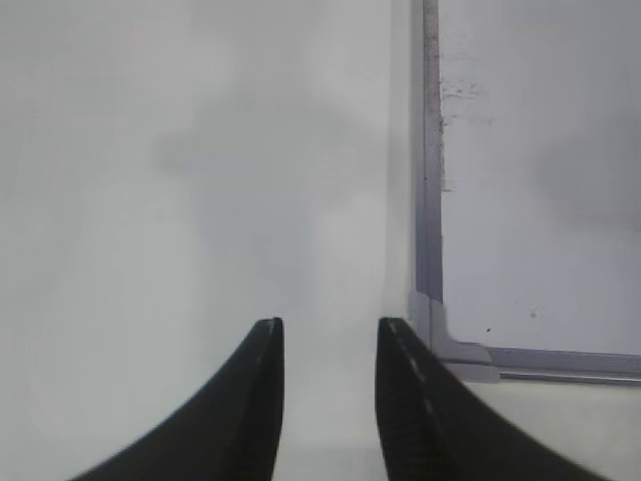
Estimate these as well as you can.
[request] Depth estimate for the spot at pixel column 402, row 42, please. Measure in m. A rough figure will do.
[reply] I'd estimate 0.37 m.
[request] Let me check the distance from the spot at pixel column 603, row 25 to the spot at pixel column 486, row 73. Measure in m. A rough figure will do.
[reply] Straight line: 0.09 m.
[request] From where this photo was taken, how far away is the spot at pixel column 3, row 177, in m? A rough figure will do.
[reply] Close to 0.34 m.
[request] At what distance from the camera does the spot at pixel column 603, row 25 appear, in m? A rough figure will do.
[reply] I'd estimate 0.35 m.
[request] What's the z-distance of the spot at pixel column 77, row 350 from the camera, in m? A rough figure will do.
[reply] It's about 0.30 m away.
